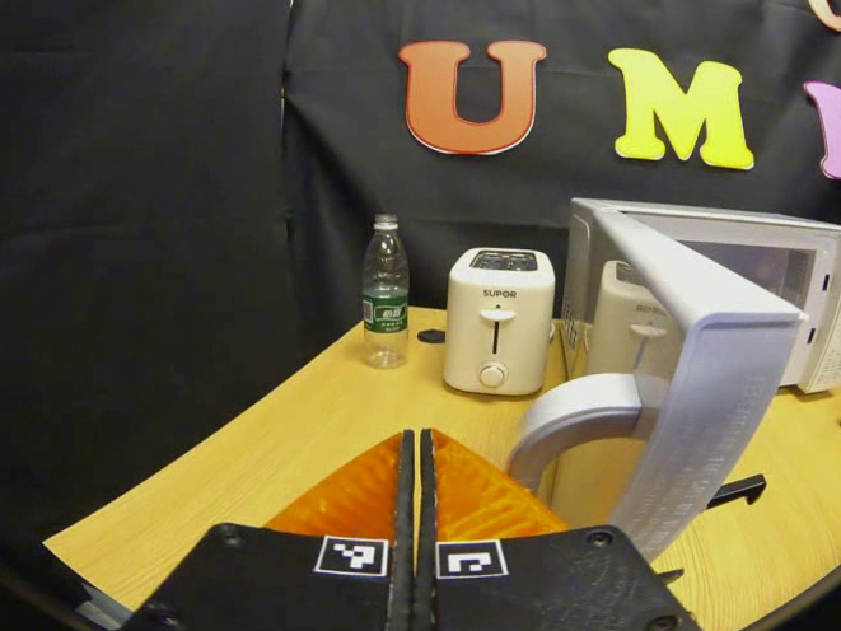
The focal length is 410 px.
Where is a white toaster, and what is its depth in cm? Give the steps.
Pixel: (498, 305)
Edge pixels: (447, 317), (550, 325)
Size in the image = √((550 − 447)² + (325 − 317)²) = 103 px
Real size ≈ 11.0 cm
Depth = focal length × real size / size in the image = 410 × 11.0 / 103 = 43.8 cm
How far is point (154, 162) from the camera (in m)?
0.549
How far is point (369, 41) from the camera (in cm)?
76.5
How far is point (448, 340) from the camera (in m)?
0.444
